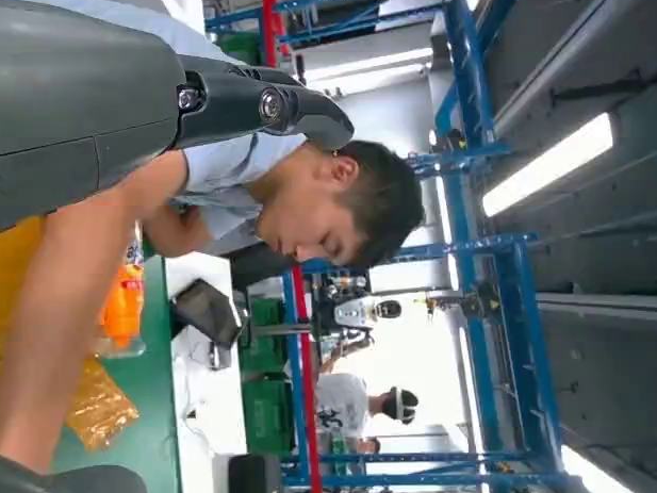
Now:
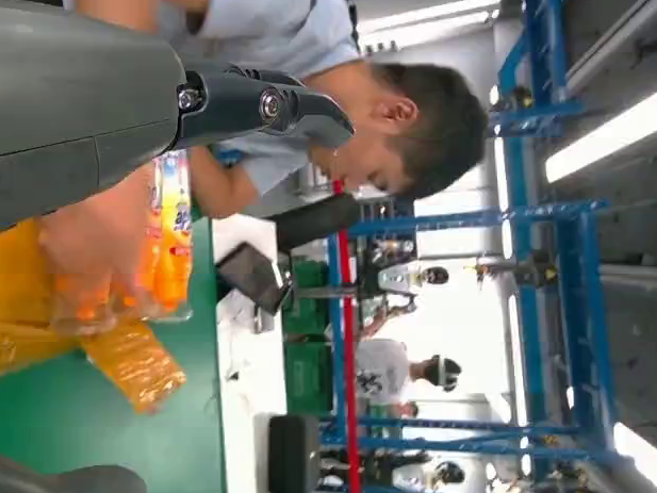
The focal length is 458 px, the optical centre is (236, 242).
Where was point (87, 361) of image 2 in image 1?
hidden
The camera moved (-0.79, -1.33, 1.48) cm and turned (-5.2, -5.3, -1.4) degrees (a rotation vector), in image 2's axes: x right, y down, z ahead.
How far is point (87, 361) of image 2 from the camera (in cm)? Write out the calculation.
Same point in image 1: hidden, so can't triangulate
Depth ≈ 53.3 cm
